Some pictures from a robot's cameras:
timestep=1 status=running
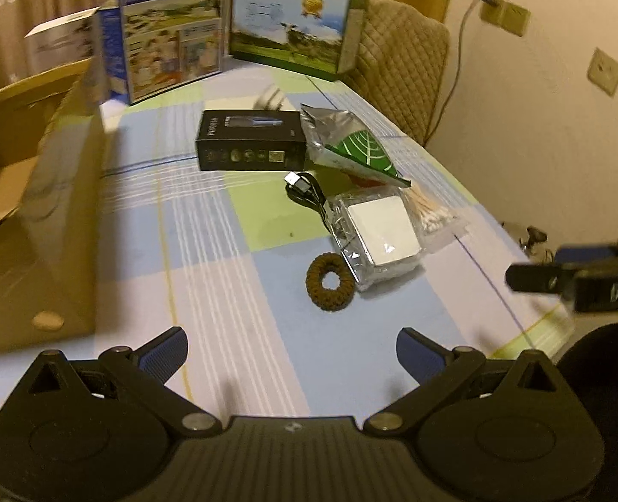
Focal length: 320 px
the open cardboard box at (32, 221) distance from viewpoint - 12.6 cm
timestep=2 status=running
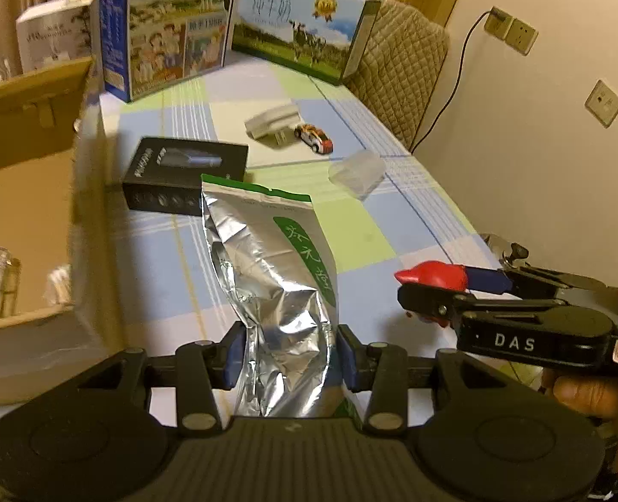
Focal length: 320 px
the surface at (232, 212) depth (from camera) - 15.7 cm
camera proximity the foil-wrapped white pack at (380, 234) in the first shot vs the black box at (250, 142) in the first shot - the foil-wrapped white pack
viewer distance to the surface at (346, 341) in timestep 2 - 11.6 cm
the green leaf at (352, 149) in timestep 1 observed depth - 27.1 cm
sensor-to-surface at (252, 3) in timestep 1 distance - 54.0 cm
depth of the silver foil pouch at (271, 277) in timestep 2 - 13.8 cm
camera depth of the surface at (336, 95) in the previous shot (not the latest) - 56.4 cm
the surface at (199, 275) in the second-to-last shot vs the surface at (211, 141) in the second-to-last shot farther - the surface at (211, 141) in the second-to-last shot
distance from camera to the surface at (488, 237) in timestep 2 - 68.4 cm
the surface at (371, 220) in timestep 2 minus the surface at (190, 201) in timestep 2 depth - 7.7 cm
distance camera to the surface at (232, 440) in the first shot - 5.3 cm
